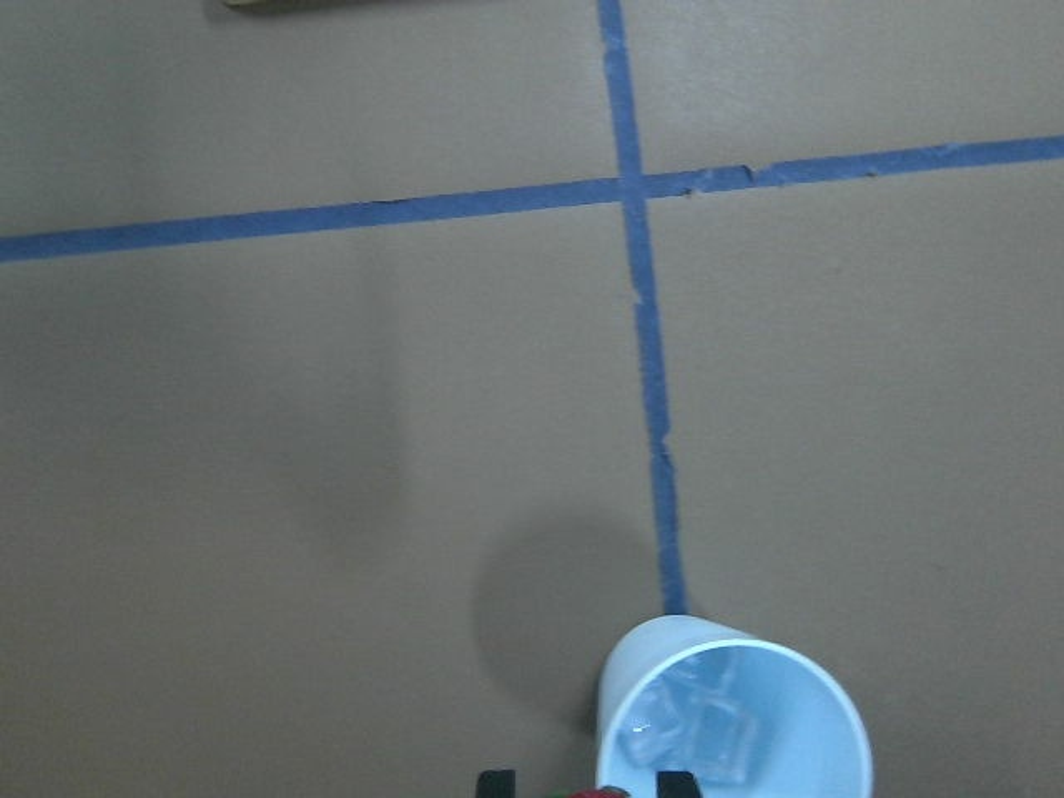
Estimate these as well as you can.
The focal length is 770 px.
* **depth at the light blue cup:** 0.278 meters
